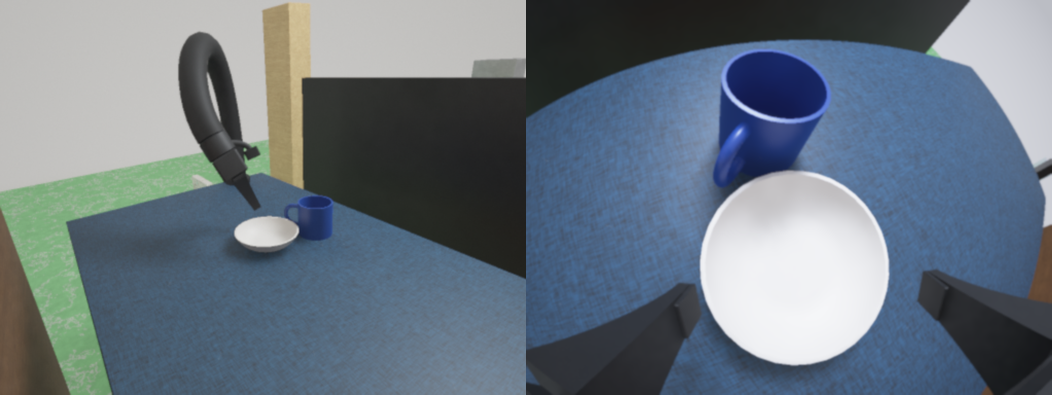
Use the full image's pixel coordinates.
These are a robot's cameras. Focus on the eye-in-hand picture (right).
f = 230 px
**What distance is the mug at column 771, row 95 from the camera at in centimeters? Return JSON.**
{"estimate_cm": 21.5}

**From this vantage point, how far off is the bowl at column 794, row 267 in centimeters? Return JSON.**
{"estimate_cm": 18.6}

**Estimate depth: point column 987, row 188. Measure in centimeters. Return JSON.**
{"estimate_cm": 33.6}

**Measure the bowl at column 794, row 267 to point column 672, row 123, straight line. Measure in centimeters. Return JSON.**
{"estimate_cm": 18.2}

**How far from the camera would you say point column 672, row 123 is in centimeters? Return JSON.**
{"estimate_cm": 20.5}

